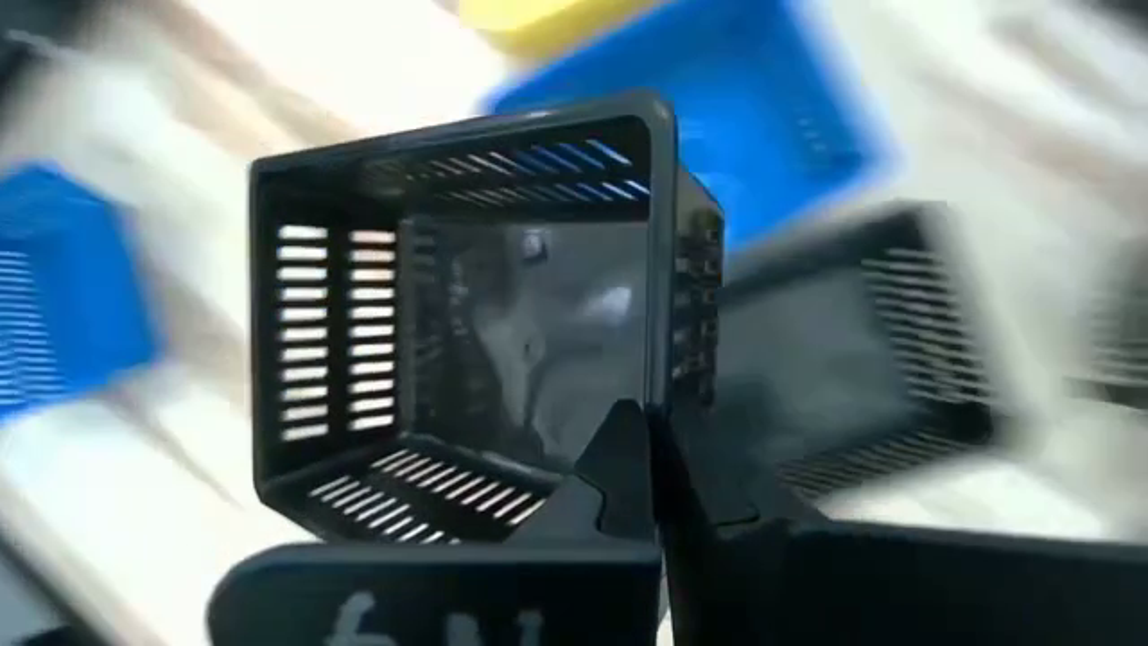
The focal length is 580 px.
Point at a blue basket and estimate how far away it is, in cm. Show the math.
Pixel: (78, 334)
Endpoints: (78, 187), (78, 393)
Size in the image = 393 - 187 = 206 px
Real size ≈ 15.4 cm
Distance from the camera = focal length × real size / size in the image = 580 × 15.4 / 206 = 43.4 cm
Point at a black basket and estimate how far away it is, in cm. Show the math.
Pixel: (854, 392)
Endpoints: (800, 230), (877, 477)
Size in the image = √((877 - 800)² + (477 - 230)²) = 259 px
Real size ≈ 13.5 cm
Distance from the camera = focal length × real size / size in the image = 580 × 13.5 / 259 = 30.2 cm
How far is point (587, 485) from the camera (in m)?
0.071
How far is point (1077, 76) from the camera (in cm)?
33.0
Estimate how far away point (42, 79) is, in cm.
46.6
